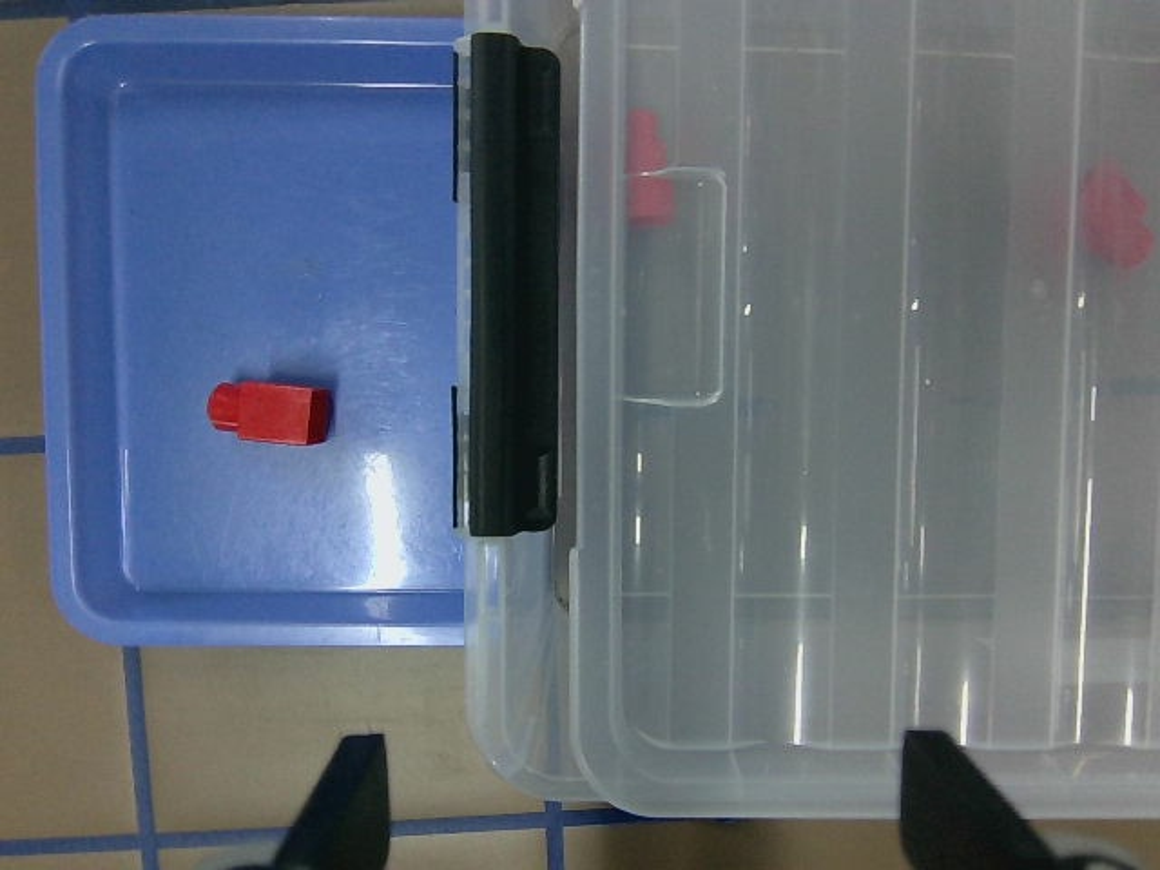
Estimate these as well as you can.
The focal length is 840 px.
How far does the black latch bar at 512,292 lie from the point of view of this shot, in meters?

0.30 m

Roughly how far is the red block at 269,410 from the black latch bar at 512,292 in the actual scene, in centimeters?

21 cm

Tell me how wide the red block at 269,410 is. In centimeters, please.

3 cm

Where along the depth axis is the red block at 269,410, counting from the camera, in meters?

0.45 m

